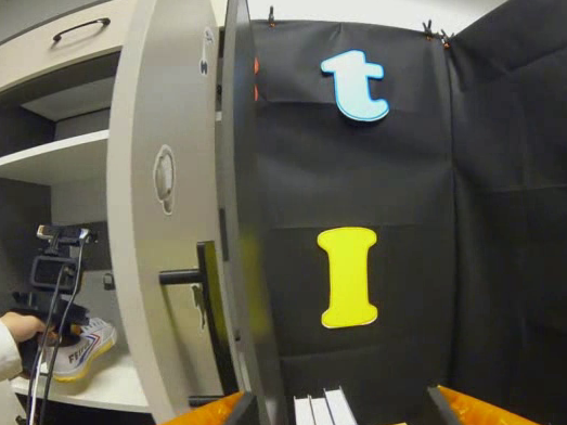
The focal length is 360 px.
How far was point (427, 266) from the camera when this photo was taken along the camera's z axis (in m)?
0.99

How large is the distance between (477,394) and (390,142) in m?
0.95

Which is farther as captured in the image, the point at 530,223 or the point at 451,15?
the point at 451,15

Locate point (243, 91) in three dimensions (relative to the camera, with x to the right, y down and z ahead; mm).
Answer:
(-70, -220, 528)

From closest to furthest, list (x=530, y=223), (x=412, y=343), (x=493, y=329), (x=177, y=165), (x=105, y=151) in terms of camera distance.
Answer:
(x=177, y=165)
(x=105, y=151)
(x=530, y=223)
(x=493, y=329)
(x=412, y=343)

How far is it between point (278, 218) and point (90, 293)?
54.6 centimetres

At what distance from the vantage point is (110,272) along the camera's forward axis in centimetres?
71.4

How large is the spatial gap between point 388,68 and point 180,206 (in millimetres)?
1017

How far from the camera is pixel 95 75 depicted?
0.52 metres

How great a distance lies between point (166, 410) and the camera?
16.8 cm

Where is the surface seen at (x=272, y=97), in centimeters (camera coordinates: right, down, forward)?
(-4.1, -38.8, 98.3)

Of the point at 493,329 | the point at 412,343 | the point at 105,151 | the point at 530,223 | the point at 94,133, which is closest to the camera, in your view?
the point at 94,133

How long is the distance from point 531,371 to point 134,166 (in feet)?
3.17

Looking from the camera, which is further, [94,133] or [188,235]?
[94,133]

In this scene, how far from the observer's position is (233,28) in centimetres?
44.6

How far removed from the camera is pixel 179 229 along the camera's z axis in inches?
10.16

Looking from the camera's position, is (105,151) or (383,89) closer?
(105,151)

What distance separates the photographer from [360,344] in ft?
3.15

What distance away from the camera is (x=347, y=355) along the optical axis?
0.95 m

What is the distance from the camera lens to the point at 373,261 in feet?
3.21

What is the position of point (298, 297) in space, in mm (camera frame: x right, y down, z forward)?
(39, 273, 957)

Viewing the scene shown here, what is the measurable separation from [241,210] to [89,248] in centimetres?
49.0

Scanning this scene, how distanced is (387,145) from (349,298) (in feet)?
1.75
